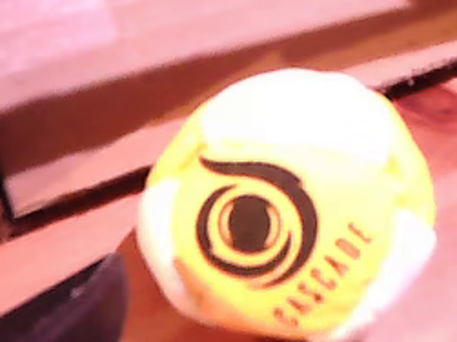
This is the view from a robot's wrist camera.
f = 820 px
> Before I pick it up, is the footbag wider than 0.03 m? Yes or no?
Yes
> depth of the footbag
Report lengths in meters. Just the number.
0.14
